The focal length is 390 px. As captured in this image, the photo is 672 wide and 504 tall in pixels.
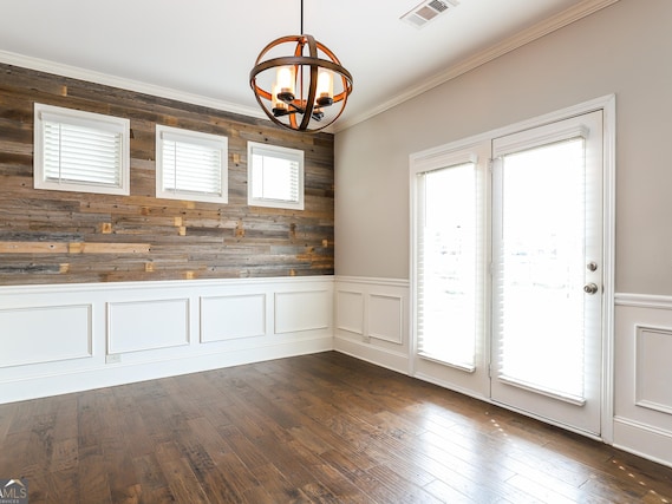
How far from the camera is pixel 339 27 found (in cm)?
292

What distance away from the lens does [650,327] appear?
7.87 ft

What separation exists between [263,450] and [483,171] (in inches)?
107

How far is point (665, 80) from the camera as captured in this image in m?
2.34

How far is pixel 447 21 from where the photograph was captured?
284cm

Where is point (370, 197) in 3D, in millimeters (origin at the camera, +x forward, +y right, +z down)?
(4592, 403, -641)

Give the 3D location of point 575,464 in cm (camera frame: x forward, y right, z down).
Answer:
(231, 141, 126)

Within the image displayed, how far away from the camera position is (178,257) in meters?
4.07

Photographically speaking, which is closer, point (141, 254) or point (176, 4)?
point (176, 4)

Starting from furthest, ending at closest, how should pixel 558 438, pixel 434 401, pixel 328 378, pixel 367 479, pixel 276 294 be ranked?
pixel 276 294 > pixel 328 378 > pixel 434 401 > pixel 558 438 > pixel 367 479

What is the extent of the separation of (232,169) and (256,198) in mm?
435

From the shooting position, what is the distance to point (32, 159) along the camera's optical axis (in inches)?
132

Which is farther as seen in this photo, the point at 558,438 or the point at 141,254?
the point at 141,254

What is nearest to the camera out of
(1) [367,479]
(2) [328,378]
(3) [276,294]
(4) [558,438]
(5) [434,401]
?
(1) [367,479]

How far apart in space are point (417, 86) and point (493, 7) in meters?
1.22

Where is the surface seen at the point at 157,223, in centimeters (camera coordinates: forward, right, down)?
(396, -183, -29)

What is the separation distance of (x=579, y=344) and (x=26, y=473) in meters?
3.53

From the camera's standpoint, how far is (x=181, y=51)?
326 centimetres

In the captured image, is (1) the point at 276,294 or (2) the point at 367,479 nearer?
(2) the point at 367,479

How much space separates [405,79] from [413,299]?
7.11 feet

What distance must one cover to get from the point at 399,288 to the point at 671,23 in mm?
2858

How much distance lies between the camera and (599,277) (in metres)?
2.61

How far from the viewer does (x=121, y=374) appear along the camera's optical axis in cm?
373
